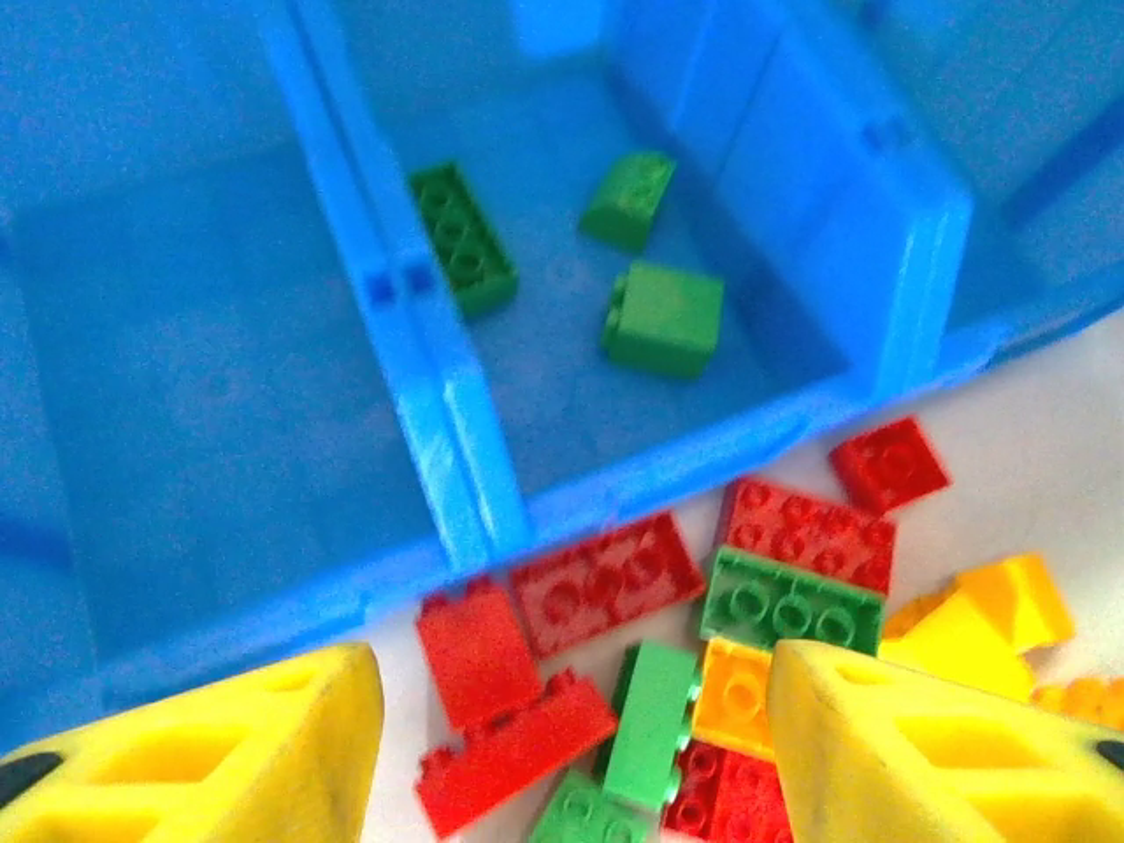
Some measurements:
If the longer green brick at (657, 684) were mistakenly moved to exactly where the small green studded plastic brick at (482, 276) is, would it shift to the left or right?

Left

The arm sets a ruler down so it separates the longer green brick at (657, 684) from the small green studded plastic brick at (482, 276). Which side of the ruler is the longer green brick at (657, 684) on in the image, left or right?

Right

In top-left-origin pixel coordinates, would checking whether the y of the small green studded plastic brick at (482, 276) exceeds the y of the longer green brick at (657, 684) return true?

No

